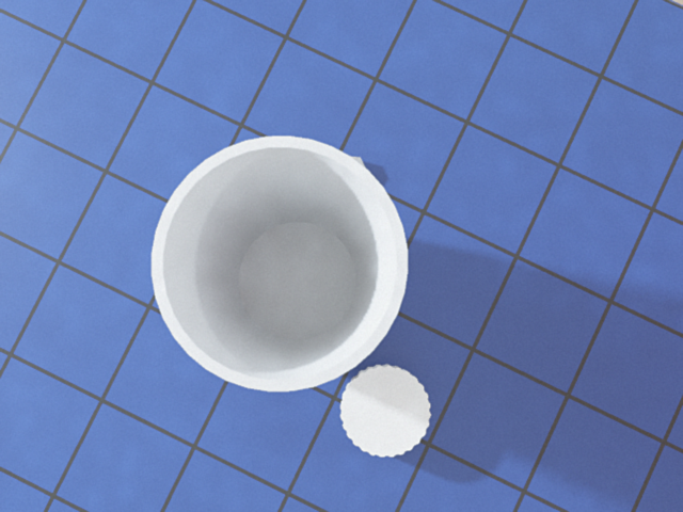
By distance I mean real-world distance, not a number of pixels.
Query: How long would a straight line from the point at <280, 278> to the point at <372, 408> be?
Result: 5.9 centimetres
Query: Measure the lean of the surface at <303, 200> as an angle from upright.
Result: 8°
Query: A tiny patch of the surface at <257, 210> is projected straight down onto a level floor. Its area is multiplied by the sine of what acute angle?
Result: 8°
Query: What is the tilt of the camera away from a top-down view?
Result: 6°
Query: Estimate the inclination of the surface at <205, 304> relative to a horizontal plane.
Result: 82°
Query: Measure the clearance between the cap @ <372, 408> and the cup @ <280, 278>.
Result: 1.4 centimetres
